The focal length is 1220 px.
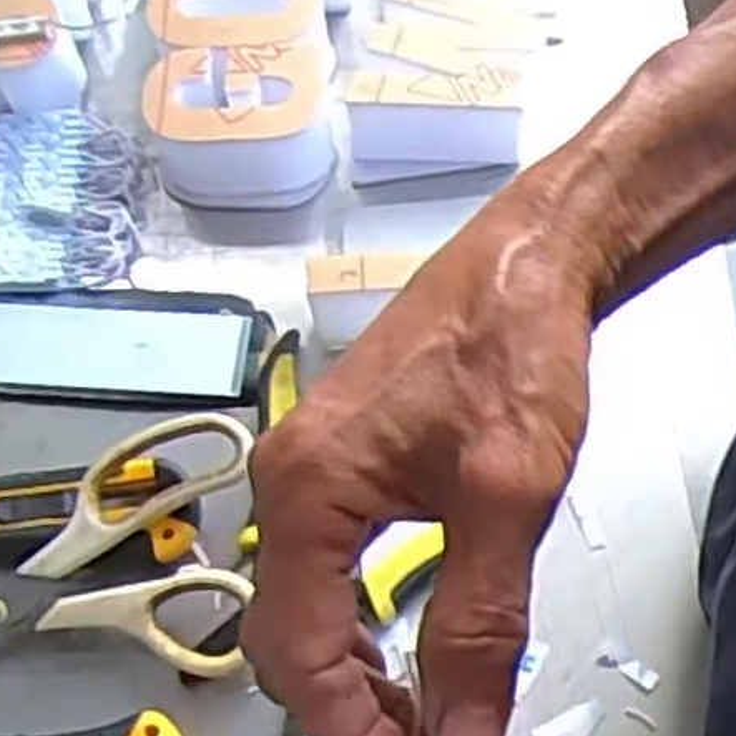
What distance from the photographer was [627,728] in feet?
1.52

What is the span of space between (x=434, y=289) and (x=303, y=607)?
7.9 centimetres

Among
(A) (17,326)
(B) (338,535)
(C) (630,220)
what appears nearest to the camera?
(B) (338,535)

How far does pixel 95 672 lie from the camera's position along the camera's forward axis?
0.49 metres

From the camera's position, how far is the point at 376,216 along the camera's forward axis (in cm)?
59.4

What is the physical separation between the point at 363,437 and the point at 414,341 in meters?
0.03

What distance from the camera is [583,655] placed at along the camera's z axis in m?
0.48

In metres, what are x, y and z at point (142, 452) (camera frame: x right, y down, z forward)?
(-0.092, 0.035, 0.504)

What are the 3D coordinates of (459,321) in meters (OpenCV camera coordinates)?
(0.021, -0.011, 0.279)

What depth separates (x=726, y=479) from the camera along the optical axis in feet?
1.50

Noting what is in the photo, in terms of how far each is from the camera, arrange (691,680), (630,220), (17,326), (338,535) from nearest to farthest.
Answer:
(338,535)
(630,220)
(691,680)
(17,326)

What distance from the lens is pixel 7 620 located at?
0.49 meters

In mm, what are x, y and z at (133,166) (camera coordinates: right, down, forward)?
(-115, -99, 608)

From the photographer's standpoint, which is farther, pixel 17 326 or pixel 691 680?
pixel 17 326

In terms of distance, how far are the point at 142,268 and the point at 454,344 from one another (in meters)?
0.33

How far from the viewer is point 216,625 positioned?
49.8 centimetres

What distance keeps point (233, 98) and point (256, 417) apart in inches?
5.97

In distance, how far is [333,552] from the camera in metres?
0.27

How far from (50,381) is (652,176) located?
1.090ft

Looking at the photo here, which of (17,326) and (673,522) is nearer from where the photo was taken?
(673,522)

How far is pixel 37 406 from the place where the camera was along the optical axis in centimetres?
55.1

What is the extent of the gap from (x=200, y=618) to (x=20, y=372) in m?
0.14

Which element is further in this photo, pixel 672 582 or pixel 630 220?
pixel 672 582
